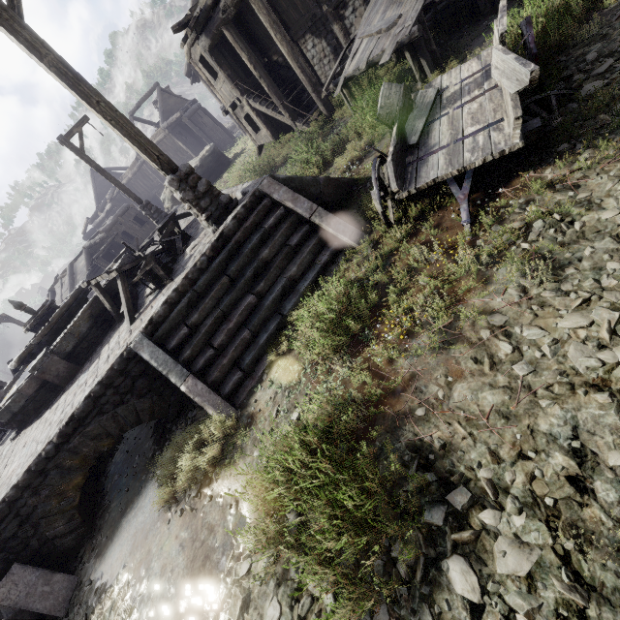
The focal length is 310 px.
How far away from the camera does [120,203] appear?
34.5 m

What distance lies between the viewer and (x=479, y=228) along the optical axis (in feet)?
12.7

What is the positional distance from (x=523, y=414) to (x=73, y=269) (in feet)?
100

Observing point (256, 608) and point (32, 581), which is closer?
point (256, 608)

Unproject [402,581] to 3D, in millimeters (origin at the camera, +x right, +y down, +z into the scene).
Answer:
(705, 2072, 2363)

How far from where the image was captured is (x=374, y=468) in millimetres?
2945

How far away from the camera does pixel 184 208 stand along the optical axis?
1254cm

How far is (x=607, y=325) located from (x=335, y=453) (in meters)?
2.63

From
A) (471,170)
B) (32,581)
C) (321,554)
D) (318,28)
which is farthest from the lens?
(318,28)

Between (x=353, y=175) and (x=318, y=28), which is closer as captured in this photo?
(x=353, y=175)

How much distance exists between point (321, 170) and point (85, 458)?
8.83 meters

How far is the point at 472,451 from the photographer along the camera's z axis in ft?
8.38

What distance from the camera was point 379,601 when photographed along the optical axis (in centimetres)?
234

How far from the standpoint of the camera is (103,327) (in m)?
7.96

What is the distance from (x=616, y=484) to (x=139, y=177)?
3916cm

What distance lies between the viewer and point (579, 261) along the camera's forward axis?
2.87 meters

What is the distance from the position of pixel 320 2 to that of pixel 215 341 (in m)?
12.4

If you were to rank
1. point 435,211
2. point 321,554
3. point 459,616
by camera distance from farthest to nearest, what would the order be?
point 435,211 > point 321,554 > point 459,616

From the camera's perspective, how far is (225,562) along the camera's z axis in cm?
350

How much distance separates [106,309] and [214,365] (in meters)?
4.67

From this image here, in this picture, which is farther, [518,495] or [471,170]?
[471,170]

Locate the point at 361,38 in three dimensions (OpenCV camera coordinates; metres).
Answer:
(1.43, -7.51, 8.57)

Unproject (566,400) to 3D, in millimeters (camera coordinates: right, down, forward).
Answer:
(1940, 686, 2348)
